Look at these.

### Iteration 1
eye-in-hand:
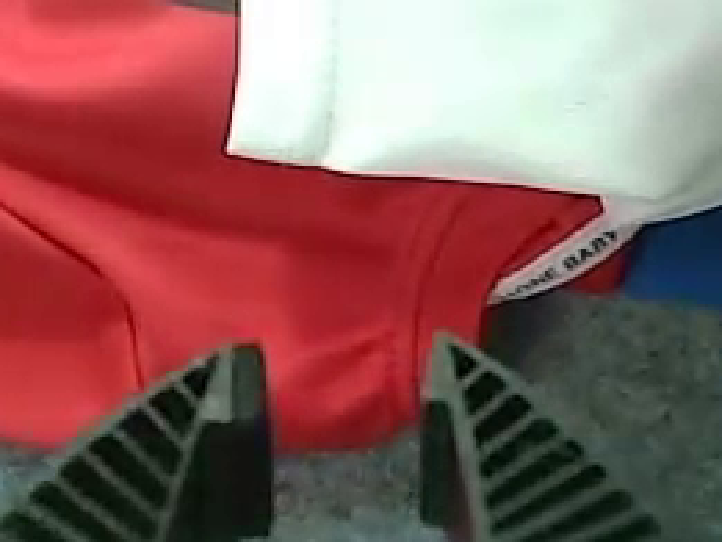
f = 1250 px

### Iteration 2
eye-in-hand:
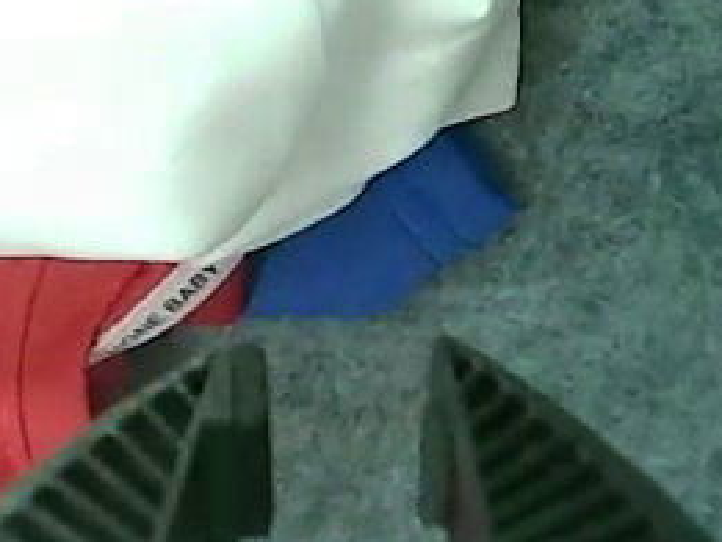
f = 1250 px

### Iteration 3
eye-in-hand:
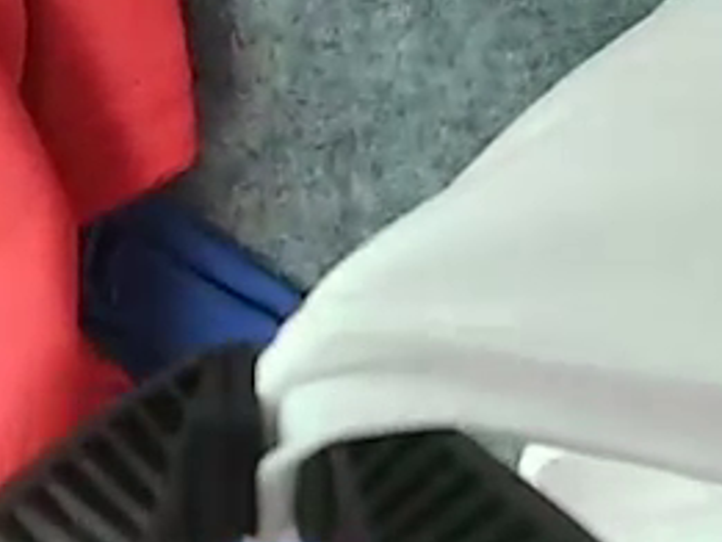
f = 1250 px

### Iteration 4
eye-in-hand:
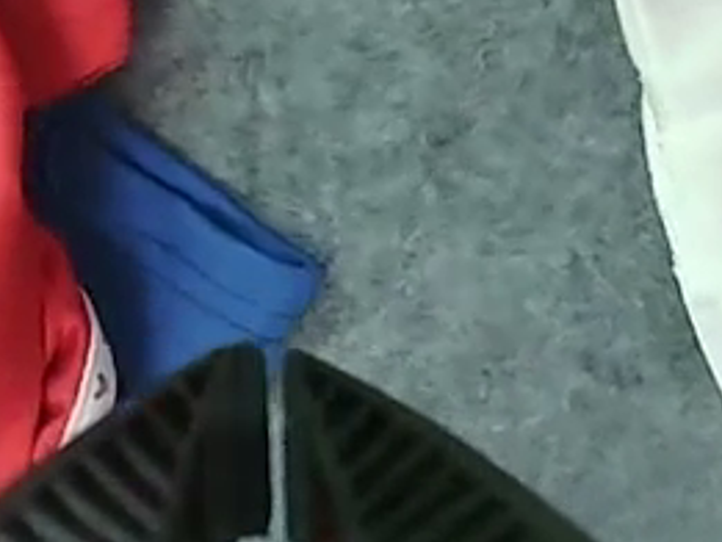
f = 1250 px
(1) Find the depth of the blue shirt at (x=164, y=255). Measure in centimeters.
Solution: 27.0 cm.
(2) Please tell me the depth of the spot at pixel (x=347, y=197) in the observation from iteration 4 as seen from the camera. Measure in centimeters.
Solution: 27.0 cm.
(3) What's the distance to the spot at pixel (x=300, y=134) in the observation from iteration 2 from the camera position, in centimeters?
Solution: 18.1 cm.
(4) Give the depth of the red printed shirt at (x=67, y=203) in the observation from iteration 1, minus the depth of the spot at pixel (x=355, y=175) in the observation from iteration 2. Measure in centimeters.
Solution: 4.8 cm.
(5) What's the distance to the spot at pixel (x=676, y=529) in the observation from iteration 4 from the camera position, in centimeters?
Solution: 26.8 cm.
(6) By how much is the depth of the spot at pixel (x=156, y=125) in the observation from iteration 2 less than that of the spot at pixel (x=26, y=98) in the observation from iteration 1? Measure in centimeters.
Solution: 7.0 cm.
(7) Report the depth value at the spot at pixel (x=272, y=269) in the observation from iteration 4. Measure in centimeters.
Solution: 26.2 cm.
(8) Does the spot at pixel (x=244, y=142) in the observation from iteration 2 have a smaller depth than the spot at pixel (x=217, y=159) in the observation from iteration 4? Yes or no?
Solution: Yes.
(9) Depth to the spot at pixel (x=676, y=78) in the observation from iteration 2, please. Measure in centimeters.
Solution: 24.0 cm.
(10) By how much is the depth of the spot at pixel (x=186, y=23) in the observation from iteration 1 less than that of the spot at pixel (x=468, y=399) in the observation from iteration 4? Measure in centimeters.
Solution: 4.6 cm.
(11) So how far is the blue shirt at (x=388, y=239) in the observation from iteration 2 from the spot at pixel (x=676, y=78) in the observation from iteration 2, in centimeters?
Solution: 6.4 cm.
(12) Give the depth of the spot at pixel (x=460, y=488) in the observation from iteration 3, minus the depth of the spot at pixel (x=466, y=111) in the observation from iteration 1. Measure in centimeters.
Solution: -8.5 cm.
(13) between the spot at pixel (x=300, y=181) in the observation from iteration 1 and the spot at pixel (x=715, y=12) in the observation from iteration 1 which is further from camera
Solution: The spot at pixel (x=300, y=181) in the observation from iteration 1.
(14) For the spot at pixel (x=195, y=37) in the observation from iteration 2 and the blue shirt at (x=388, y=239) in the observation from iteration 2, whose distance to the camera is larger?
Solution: The blue shirt at (x=388, y=239) in the observation from iteration 2.
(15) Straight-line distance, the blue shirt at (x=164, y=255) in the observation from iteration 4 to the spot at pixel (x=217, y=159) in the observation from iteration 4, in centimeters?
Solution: 2.4 cm.
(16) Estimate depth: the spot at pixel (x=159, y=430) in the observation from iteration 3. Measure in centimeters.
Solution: 11.8 cm.
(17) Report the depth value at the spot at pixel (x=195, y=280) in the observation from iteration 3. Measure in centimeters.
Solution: 23.4 cm.
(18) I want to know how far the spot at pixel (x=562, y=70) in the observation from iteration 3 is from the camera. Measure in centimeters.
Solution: 22.2 cm.
